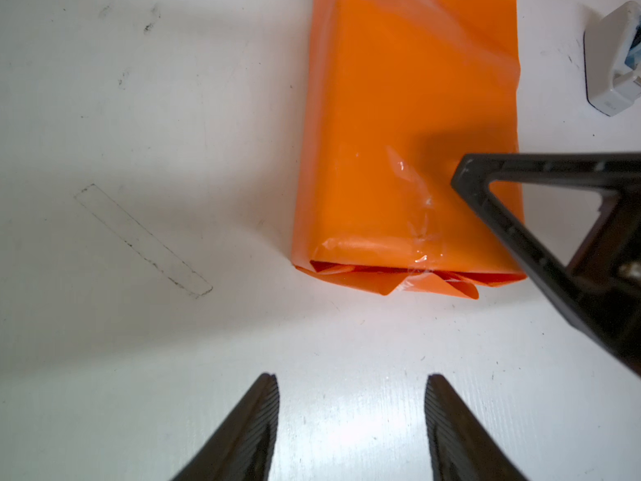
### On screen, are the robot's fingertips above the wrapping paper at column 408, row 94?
no

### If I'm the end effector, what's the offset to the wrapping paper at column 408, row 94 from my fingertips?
3.4 cm right, then 8.3 cm up, then 12.5 cm forward

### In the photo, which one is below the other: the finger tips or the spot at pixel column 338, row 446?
the spot at pixel column 338, row 446

